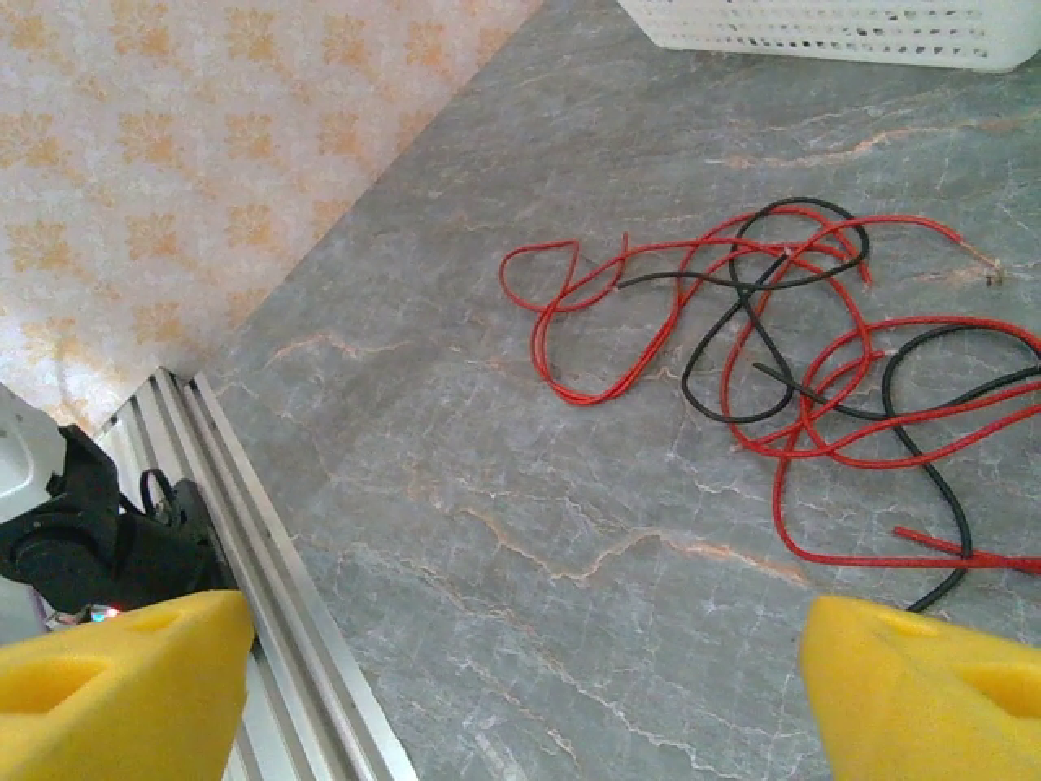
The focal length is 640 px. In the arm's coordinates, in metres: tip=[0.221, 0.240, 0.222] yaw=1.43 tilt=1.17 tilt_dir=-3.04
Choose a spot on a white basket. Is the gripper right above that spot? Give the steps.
White basket: at (993, 36)
Going straight down, the gripper lands at: (800, 767)
Gap right in the picture ≈ 0.180 m
Gap up in the picture ≈ 0.308 m
Picture right, in the arm's axes = (cos(yaw), sin(yaw)) = (cos(1.43), sin(1.43)) = (0.140, 0.990)
Picture up, in the arm's axes = (-sin(yaw), cos(yaw)) = (-0.990, 0.140)
Move = gap right × picture right + gap up × picture up = 0.180 × (0.140, 0.990) + 0.308 × (-0.990, 0.140) = (-0.280, 0.221) m
New position = tip + move = (0.221, 0.240) + (-0.280, 0.221) = (-0.059, 0.461) m
Length of the move = √((-0.280)² + 0.221²) = 0.357 m
Lined up (within 0.02 m)? 0.357 ≥ 0.02, so no
